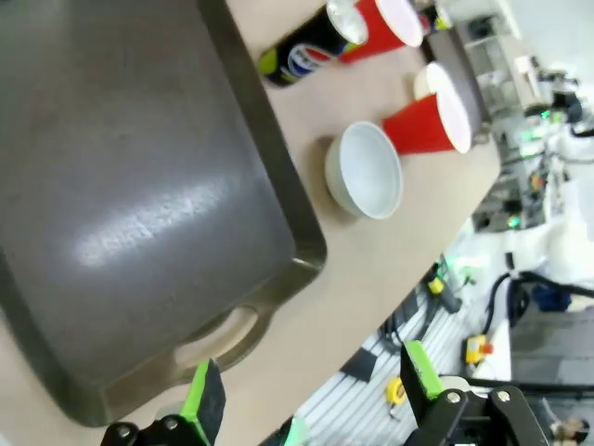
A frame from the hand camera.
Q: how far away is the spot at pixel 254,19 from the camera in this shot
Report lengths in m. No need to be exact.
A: 0.35
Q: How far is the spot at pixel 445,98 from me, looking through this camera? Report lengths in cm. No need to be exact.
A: 39
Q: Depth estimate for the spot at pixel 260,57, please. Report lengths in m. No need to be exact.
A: 0.34
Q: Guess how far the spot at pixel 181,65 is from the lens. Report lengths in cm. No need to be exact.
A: 28
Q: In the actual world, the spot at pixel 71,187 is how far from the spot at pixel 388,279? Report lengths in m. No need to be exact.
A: 0.40
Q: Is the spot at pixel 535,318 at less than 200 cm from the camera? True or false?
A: false
